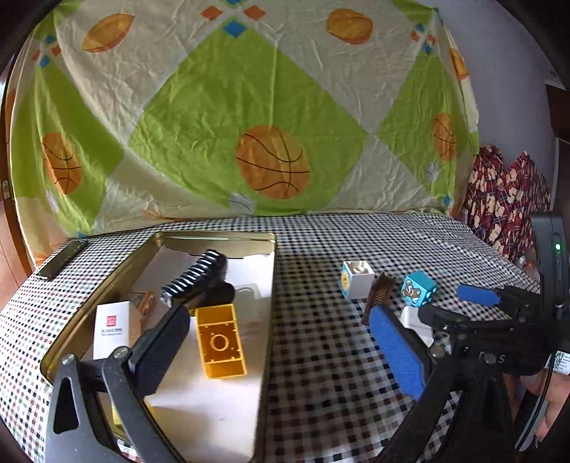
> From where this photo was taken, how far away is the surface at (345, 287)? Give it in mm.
257 mm
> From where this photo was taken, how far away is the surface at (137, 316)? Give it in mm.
171 mm
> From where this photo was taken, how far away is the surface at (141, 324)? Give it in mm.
188 mm
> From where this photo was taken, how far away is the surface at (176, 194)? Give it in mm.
428 mm
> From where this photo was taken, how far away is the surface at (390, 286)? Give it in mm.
262 mm
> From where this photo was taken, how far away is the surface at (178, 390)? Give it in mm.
137 mm
